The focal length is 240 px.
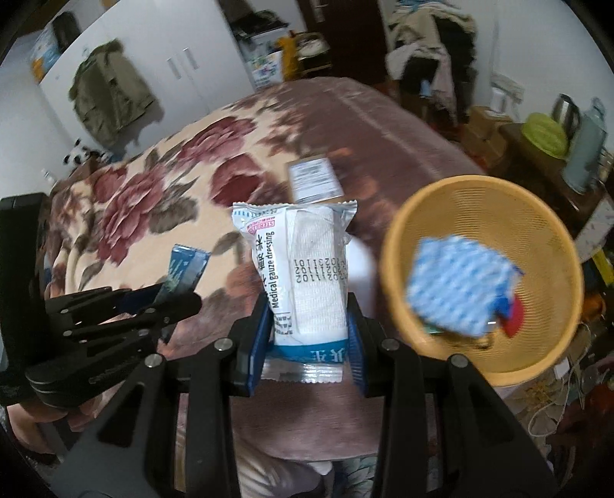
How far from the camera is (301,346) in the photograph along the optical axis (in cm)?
9.3

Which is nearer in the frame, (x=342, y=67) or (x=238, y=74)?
(x=238, y=74)

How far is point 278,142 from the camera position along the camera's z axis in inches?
25.39

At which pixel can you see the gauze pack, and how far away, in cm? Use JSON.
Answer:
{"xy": [303, 268], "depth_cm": 9.9}

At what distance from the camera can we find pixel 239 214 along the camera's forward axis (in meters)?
0.126

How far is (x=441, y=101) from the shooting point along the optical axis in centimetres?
108.8

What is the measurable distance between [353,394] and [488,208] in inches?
12.95

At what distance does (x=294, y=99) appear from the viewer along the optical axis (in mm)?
821

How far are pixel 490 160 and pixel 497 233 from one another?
47.15 inches

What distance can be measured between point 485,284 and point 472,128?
1.459 meters

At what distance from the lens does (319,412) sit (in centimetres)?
25.2

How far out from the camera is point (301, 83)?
97.8cm

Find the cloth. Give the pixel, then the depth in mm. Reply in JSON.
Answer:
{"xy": [457, 287], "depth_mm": 189}

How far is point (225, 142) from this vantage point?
2.580ft

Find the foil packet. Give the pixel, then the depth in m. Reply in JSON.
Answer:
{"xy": [186, 272], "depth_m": 0.158}

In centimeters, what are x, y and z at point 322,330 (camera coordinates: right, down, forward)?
(0.8, 3.6, 9.3)

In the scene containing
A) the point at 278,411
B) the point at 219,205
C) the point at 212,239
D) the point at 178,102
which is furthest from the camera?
the point at 178,102

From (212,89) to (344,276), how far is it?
183.3 centimetres

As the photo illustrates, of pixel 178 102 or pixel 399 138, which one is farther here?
pixel 178 102

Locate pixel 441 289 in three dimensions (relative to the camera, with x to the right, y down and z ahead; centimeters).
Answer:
(13.5, 4.4, 20.0)

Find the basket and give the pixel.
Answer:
(480, 368)
